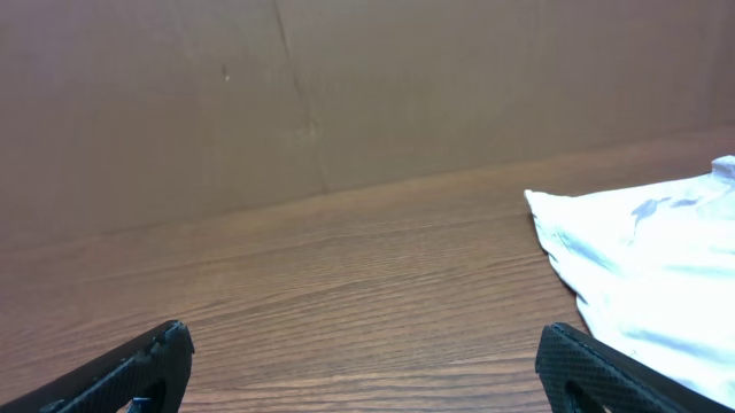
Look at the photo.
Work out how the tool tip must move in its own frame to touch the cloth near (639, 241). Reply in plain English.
The fingertips will meet the cloth near (639, 241) after a gripper-frame move of 264 millimeters to the right, 109 millimeters down and 240 millimeters forward.
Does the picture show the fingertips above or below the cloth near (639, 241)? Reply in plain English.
The fingertips appear below the cloth near (639, 241) in the picture.
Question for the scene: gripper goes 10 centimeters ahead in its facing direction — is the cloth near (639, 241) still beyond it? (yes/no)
Yes.
